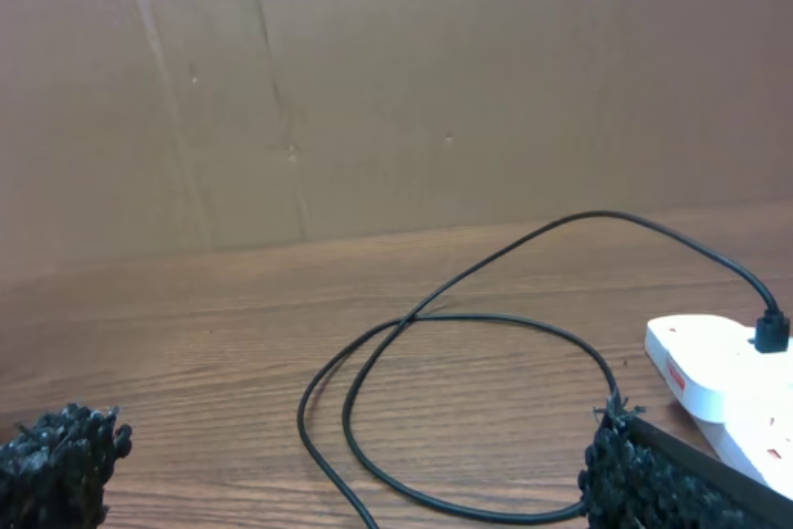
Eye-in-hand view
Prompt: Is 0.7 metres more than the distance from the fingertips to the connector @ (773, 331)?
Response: Yes

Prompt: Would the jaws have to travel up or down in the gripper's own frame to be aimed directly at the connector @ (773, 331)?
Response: Down

